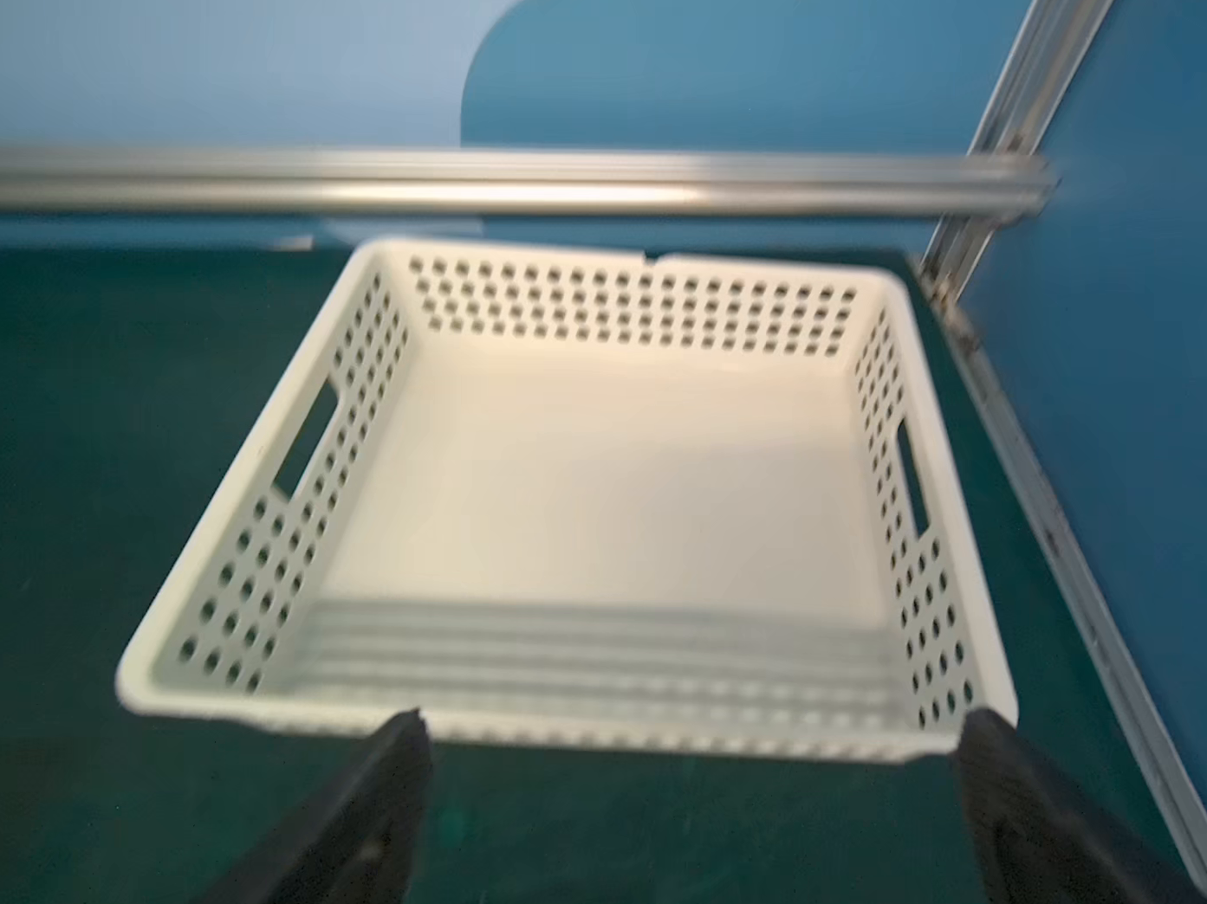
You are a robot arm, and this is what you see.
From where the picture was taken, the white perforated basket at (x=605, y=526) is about 347 mm away.
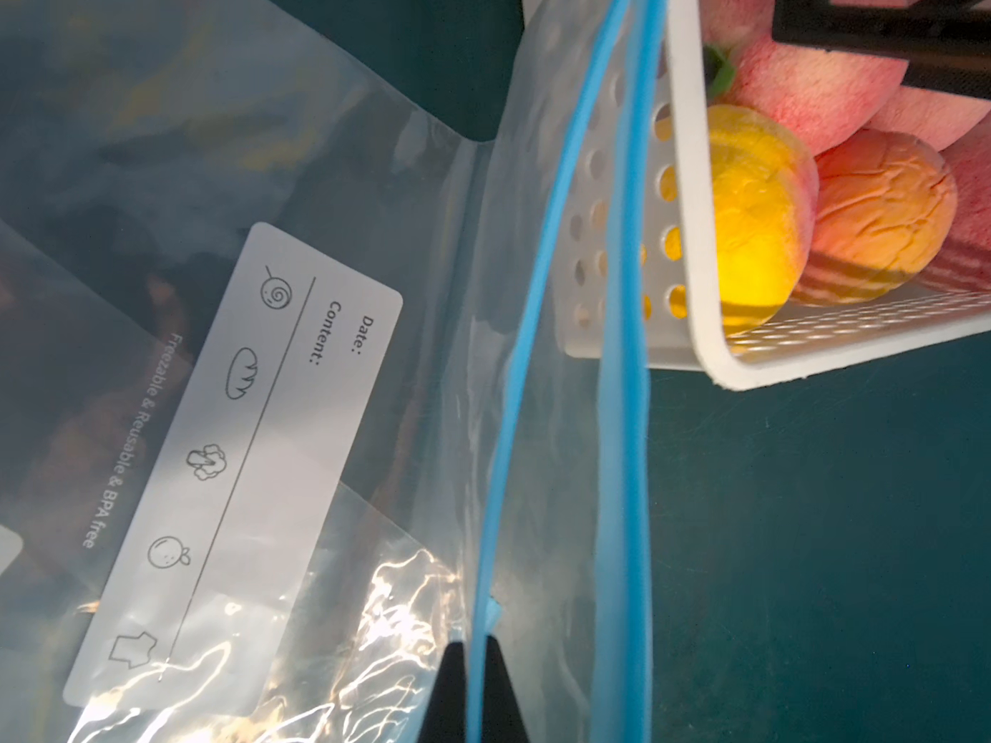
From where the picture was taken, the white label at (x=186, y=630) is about 144 mm away.
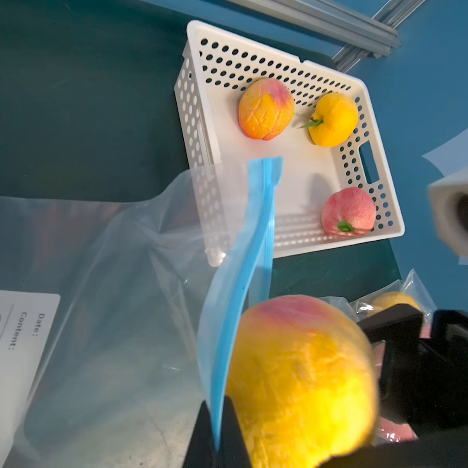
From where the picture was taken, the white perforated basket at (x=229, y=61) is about 336 mm away.
